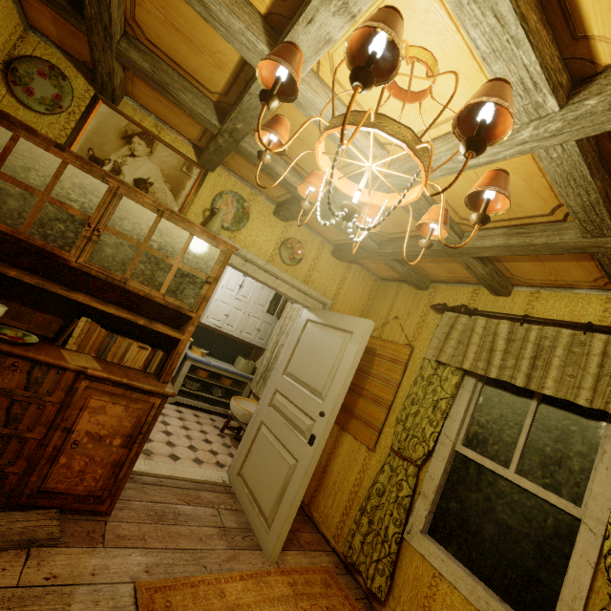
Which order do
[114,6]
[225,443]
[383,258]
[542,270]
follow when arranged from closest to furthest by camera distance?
1. [114,6]
2. [542,270]
3. [383,258]
4. [225,443]

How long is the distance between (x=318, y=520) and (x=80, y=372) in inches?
108

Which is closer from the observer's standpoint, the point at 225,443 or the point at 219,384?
the point at 225,443

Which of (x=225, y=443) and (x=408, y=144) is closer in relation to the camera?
(x=408, y=144)

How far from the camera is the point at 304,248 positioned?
11.2 ft

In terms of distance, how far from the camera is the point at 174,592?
184cm

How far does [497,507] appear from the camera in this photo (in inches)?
87.2

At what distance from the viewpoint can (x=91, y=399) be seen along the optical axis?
6.78 ft

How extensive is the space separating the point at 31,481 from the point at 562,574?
10.9 ft

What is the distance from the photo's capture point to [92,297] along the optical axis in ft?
7.64

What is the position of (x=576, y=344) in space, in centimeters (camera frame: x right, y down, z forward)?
(182, 26, 205)

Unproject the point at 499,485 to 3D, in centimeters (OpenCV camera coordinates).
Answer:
(144, 133, 226)

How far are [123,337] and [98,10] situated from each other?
1983mm

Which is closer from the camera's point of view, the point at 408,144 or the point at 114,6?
the point at 408,144

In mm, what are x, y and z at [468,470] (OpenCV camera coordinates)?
(1309, 1324, 2457)

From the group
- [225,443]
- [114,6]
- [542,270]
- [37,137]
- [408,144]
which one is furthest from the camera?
[225,443]

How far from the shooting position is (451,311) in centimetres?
288

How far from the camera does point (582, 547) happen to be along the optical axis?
1.76m

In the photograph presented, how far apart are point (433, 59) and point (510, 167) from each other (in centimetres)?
69

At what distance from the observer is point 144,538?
2141mm

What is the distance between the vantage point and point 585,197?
139cm

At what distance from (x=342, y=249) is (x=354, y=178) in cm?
140

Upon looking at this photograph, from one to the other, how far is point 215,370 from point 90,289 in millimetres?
2967
